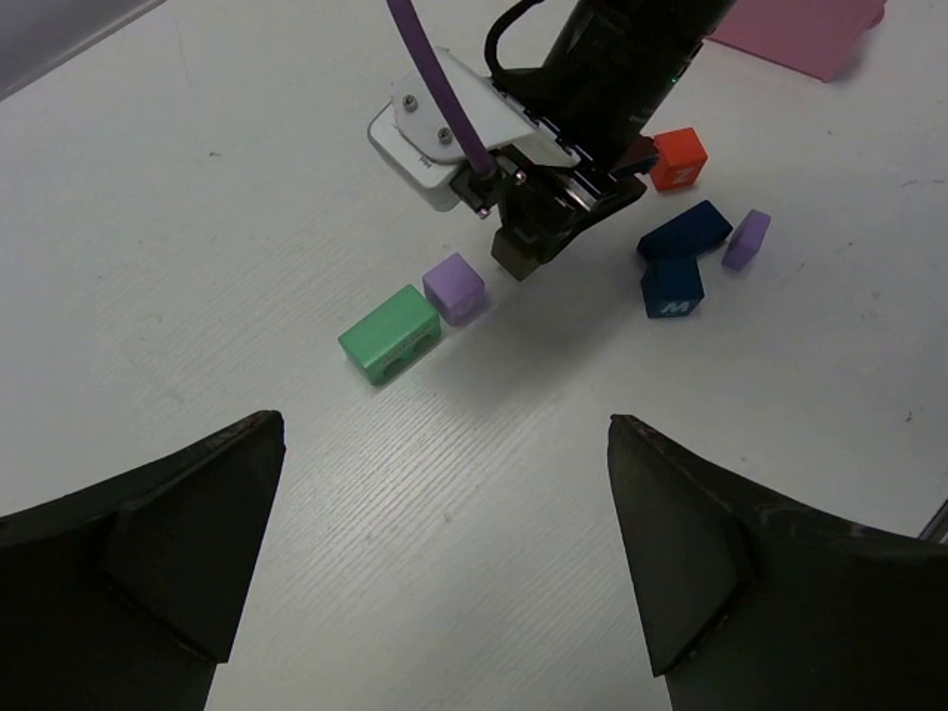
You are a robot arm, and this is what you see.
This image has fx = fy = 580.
To align with the gripper, the blue cube at (x=673, y=289) must be shifted in the image frame to the left.
The horizontal direction the green block at (x=382, y=344) must move in the image to reach the blue cube at (x=673, y=289) is right.
The horizontal direction the purple cube at (x=455, y=292) must move in the image to reach the blue cube at (x=673, y=289) is right.
